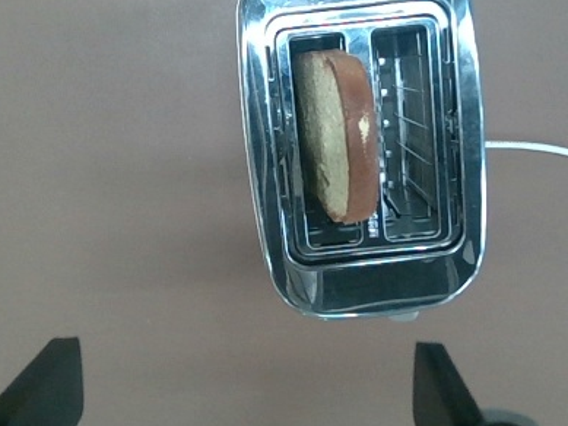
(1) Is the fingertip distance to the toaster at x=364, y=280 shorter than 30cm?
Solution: Yes
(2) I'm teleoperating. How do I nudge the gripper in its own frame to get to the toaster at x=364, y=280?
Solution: Right by 6.2cm; down by 5.3cm; forward by 21.0cm
